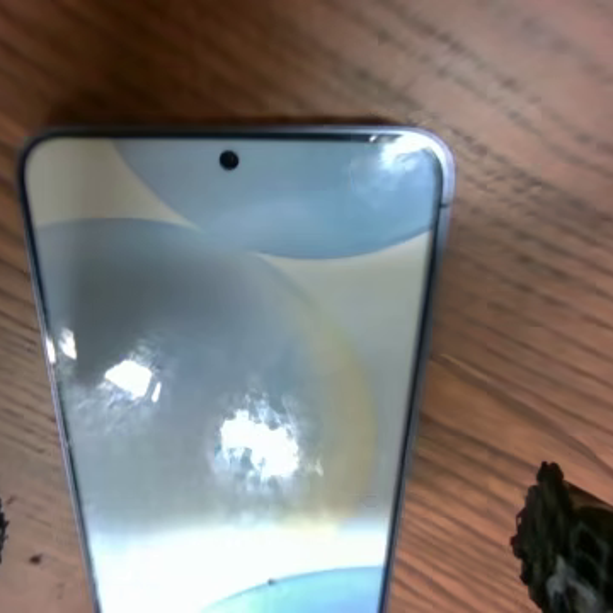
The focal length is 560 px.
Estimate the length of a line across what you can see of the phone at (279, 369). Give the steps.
True size: about 8.0 cm
Edge pixels: (50, 369), (421, 369)
Apparent size = 421 - 50 = 371 px
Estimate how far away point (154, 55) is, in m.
0.097
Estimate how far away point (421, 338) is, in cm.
11.7
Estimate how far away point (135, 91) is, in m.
0.099
